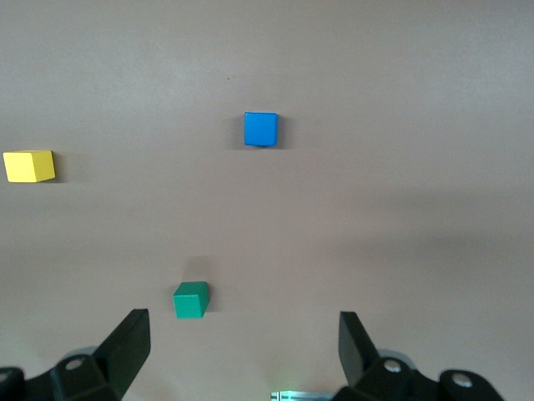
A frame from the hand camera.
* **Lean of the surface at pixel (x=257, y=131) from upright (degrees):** 89 degrees
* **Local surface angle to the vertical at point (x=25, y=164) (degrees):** 80 degrees
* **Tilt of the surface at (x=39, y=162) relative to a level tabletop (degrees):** 90 degrees
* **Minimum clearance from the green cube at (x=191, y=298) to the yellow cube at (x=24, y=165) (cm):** 29.5 cm
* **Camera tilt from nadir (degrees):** 15 degrees
